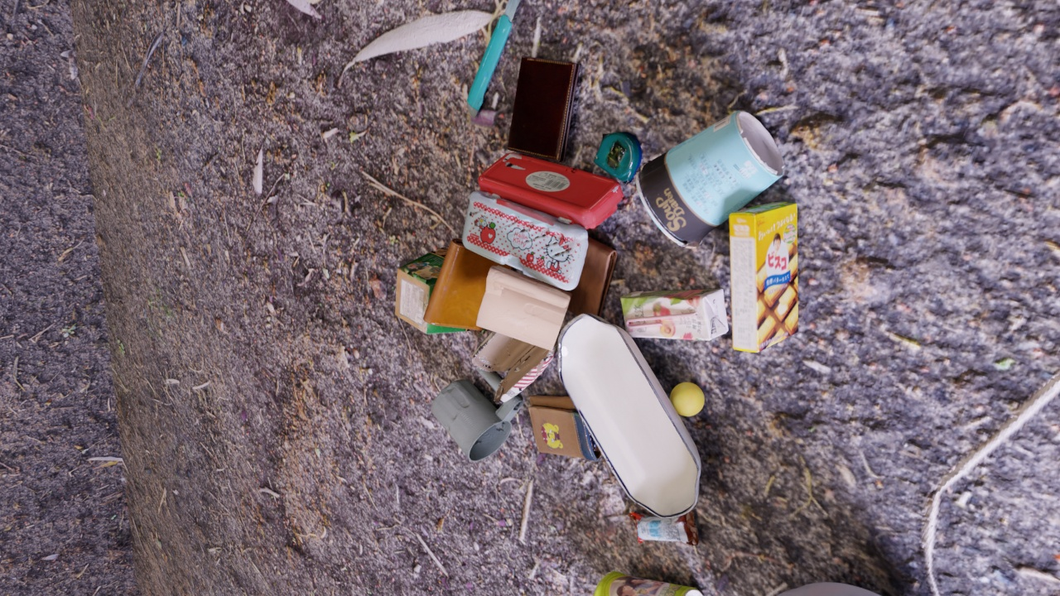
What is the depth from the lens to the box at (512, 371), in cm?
107.2
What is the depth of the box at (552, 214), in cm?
95.2
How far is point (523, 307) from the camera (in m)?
0.918
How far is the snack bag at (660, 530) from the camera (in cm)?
97.8
